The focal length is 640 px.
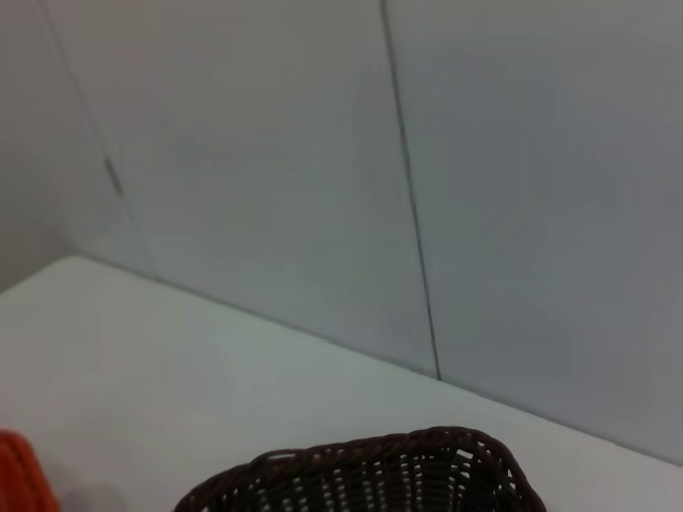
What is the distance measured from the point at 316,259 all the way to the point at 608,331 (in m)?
0.258

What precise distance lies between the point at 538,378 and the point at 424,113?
0.221 m

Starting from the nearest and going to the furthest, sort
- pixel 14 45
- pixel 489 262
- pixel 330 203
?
pixel 489 262 < pixel 330 203 < pixel 14 45

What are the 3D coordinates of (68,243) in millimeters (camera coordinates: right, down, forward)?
(-390, -19, 909)

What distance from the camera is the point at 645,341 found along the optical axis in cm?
41.3

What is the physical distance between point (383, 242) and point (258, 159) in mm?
130

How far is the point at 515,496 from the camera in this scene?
0.345 m

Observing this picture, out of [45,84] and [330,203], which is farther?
[45,84]

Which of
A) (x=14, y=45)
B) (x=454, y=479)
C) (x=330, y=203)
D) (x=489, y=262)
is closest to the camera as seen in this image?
(x=454, y=479)

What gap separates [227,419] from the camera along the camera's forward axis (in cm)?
56.6

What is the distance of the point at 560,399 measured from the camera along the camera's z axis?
491 mm

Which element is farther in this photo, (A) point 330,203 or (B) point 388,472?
(A) point 330,203

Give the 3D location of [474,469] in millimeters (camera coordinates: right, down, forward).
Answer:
(72, 122, 373)

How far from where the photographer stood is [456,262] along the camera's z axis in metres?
0.480

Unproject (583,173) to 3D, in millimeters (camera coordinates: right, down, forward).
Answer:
(134, -48, 373)

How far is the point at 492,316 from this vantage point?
487 mm

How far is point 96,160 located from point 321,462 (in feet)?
1.609

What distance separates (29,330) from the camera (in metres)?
0.750

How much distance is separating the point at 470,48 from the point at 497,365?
25.4cm

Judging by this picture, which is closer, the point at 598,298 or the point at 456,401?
the point at 598,298

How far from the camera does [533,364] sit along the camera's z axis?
48.9 cm

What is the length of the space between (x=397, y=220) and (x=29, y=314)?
51.9cm

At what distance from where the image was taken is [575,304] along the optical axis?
431 mm
